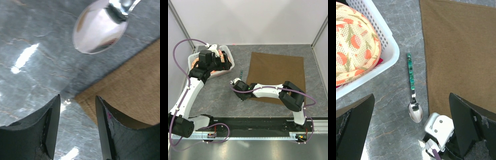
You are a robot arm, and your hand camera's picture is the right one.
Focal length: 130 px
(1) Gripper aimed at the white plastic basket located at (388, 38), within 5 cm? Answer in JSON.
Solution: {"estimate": false}
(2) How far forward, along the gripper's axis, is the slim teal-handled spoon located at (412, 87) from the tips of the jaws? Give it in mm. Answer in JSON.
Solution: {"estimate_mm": 158}
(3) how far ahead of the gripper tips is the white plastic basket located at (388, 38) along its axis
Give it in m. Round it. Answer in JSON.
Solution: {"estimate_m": 0.19}
